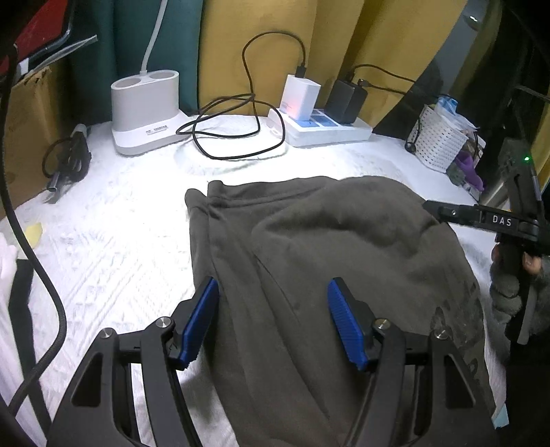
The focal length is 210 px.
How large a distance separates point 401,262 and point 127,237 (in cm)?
22.5

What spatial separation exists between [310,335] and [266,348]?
2.7 centimetres

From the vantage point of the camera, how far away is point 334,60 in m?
0.239

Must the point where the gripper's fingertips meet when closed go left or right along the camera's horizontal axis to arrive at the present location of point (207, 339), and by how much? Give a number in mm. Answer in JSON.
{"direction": "left", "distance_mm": 38}

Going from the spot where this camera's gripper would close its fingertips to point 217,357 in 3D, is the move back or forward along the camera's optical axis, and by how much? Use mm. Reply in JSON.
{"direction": "back", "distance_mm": 31}

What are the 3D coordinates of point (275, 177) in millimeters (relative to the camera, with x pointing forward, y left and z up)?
(214, -1, 51)

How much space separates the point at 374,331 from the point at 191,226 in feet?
0.428

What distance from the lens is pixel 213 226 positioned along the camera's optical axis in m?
0.146

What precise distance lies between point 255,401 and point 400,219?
0.578 ft

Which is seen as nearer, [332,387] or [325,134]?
[332,387]

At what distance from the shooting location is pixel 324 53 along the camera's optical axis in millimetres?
224

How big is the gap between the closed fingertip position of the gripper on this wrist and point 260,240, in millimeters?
32

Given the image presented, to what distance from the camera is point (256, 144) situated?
24.4 cm

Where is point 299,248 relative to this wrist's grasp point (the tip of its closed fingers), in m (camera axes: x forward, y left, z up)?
(0.015, -0.018, 0.021)

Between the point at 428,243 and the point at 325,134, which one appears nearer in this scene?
the point at 428,243

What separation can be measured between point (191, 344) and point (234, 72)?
303 mm

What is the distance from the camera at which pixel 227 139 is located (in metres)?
0.238

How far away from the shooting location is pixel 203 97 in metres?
0.258

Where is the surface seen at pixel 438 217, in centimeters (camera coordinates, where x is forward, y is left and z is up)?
(16.7, -16.6, 1.0)

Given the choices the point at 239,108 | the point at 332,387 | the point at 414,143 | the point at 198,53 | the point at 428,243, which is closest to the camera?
the point at 332,387

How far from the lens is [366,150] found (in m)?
0.312

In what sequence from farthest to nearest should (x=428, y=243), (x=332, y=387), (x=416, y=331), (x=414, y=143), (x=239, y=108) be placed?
1. (x=414, y=143)
2. (x=239, y=108)
3. (x=428, y=243)
4. (x=416, y=331)
5. (x=332, y=387)

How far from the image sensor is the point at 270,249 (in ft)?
0.468

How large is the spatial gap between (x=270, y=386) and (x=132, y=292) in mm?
104

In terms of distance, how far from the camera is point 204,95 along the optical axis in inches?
10.06

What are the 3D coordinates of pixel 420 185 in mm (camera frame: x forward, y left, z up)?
(294, -250, 72)

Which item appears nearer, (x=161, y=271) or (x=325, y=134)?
(x=161, y=271)
